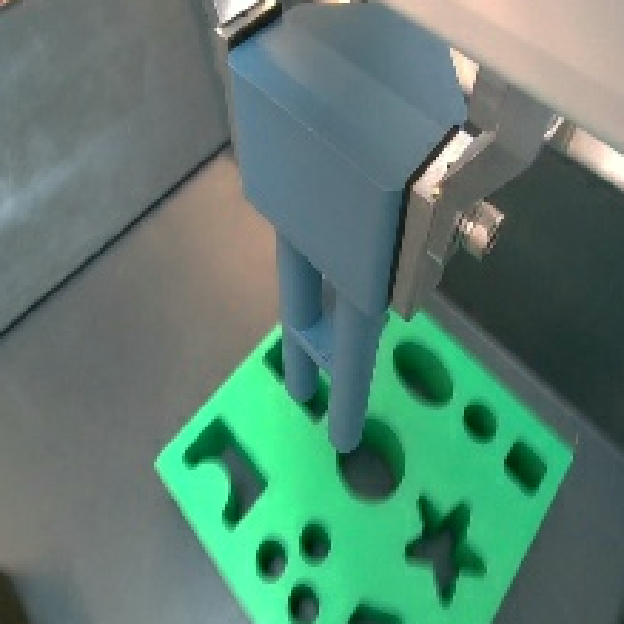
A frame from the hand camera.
Input: Find the real distance, not the image one, between the green board at <380, 522> and the spot at pixel <406, 7>.
Output: roughly 0.29m
Input: From the spot at pixel <289, 343>, how far is the spot at pixel <109, 622>?
Output: roughly 0.25m
Input: What distance separates the prongs at <334, 366> from the camera?
Output: roughly 0.19m
Input: 0.14m — is the spot at pixel <485, 554> closer than that to the camera? Answer yes or no.
Output: no
